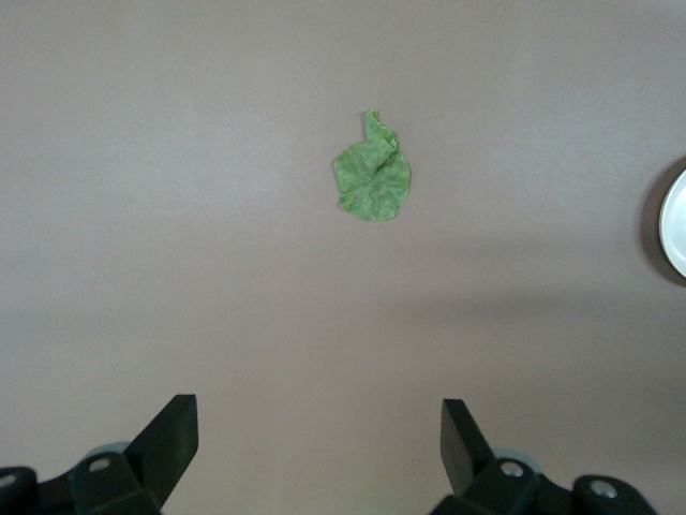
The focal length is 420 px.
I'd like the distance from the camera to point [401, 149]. From the lens, point [401, 149] is about 58.3 cm away.
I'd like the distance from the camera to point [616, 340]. From the lens, point [616, 340] is about 61.9 cm away.
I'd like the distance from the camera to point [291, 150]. From the lens, point [291, 150] is about 58.5 cm away.
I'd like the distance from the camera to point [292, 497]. From the lens, point [292, 497] is about 66.5 cm away.
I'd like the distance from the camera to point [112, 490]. From the lens, point [112, 490] is about 9.5 cm away.
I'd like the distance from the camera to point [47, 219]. From the lens, point [47, 219] is about 60.4 cm away.
